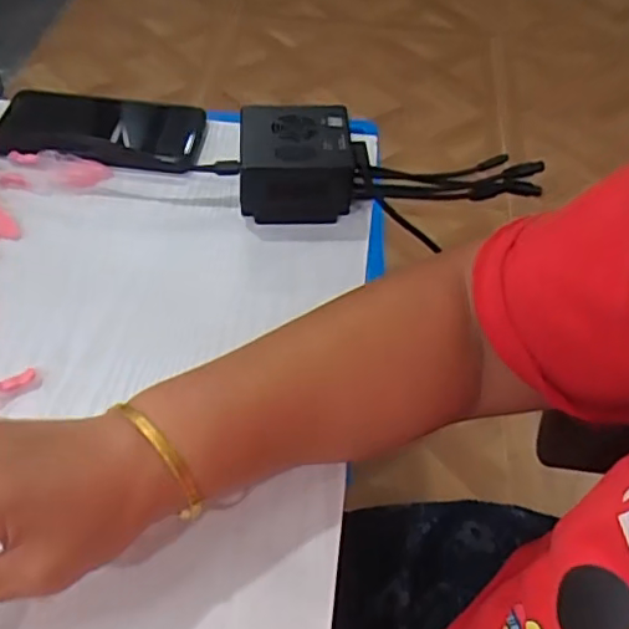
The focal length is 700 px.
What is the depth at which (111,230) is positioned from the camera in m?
0.492

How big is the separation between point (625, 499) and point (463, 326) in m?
0.122

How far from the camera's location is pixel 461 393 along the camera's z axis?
1.216ft

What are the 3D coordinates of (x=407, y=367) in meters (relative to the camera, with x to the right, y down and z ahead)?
(0.047, 0.028, 0.361)

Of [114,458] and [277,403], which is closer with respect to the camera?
[114,458]

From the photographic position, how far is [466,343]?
367 millimetres

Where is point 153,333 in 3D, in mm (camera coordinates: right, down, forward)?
(-102, 12, 433)

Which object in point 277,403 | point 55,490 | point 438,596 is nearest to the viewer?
point 55,490

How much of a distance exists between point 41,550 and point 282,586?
0.122m

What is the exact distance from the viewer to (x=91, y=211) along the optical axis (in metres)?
0.502

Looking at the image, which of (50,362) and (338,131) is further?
(338,131)

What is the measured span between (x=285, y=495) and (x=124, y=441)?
101mm

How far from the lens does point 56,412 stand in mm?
400

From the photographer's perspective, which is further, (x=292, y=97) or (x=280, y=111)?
(x=292, y=97)

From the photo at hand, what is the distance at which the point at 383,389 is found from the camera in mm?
359

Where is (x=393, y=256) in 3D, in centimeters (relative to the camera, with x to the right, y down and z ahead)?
(9.0, -6.6, 81.9)

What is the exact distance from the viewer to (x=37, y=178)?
513 millimetres

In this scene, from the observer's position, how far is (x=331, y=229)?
0.502 metres

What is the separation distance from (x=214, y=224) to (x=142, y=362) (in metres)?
0.128

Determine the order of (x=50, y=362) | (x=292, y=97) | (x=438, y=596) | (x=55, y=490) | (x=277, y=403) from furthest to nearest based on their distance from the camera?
(x=292, y=97) → (x=438, y=596) → (x=50, y=362) → (x=277, y=403) → (x=55, y=490)

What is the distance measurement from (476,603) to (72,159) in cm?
41.7

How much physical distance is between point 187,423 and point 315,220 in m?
0.229

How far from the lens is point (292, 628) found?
1.040 ft
